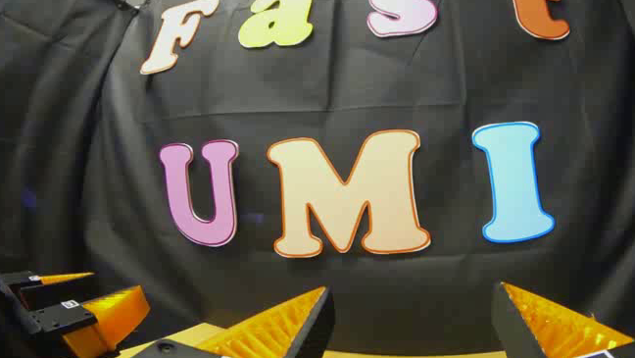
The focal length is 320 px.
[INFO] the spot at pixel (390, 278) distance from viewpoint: 644mm.
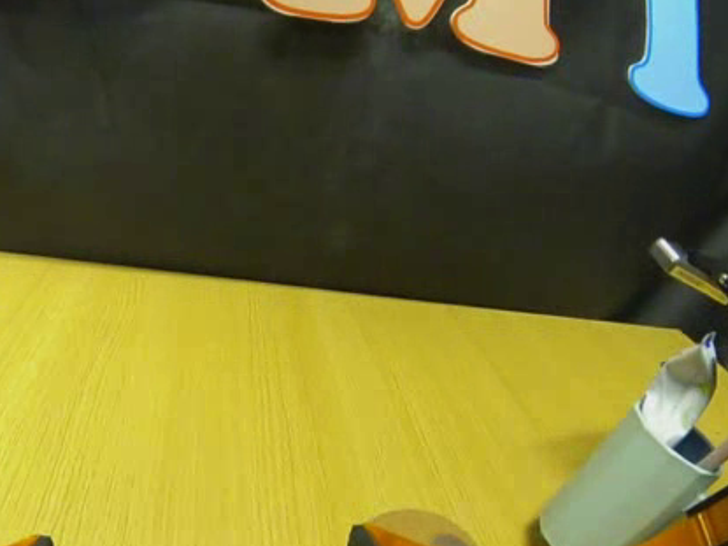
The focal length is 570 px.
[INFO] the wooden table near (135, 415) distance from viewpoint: 369mm.
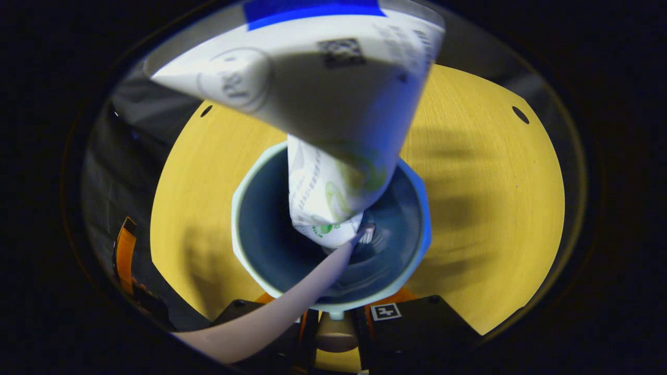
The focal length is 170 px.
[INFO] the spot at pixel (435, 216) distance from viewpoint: 151mm.
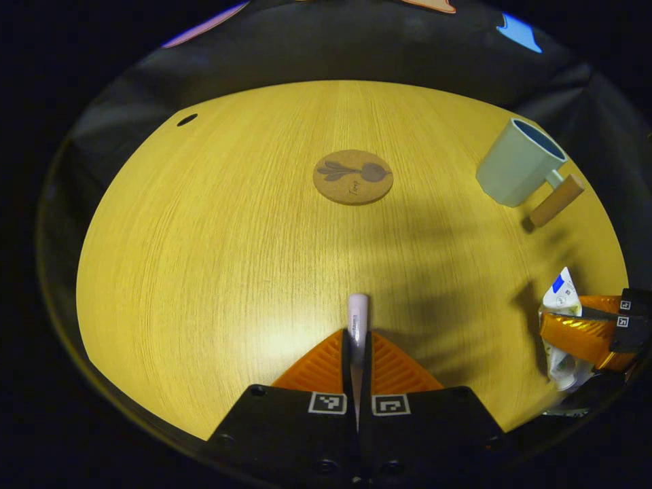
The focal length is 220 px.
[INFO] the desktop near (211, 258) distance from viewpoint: 192mm.
